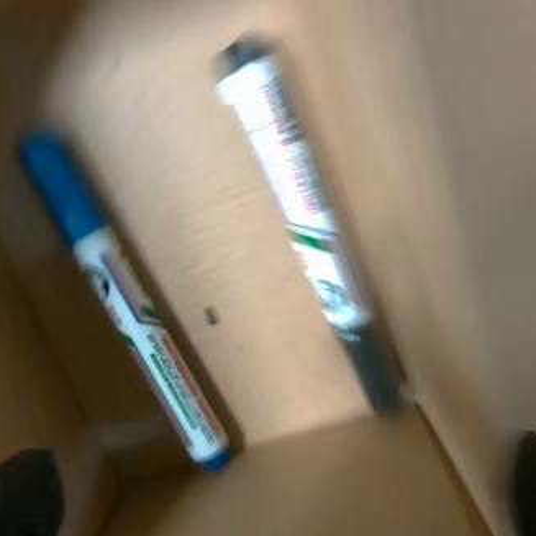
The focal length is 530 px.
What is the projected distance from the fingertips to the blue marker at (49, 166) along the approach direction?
Around 11.0 centimetres forward.
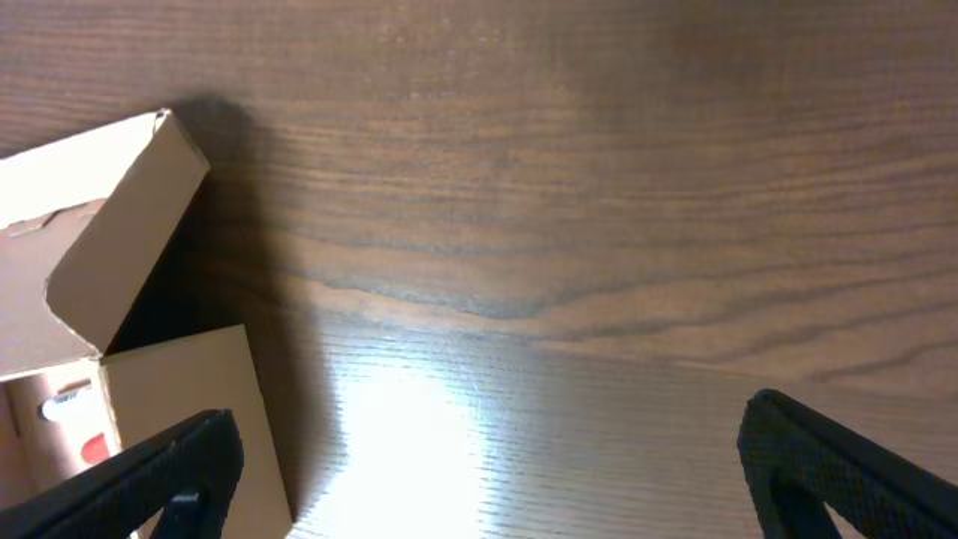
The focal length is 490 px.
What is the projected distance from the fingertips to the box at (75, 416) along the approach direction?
Around 17.4 centimetres forward.
